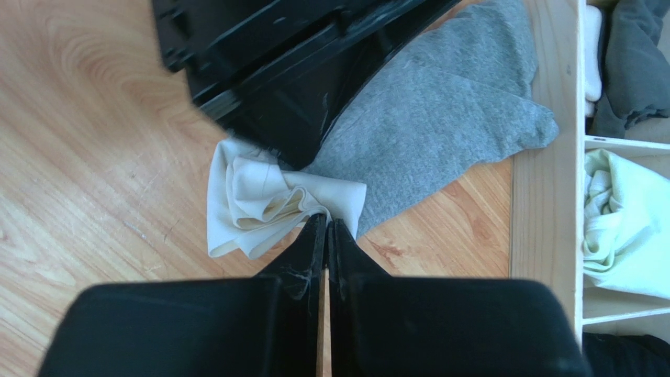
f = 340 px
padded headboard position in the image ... No padded headboard in view
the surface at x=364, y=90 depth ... 19.2 cm
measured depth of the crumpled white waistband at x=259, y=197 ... 15.4 cm
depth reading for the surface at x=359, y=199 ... 16.0 cm
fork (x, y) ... No fork visible
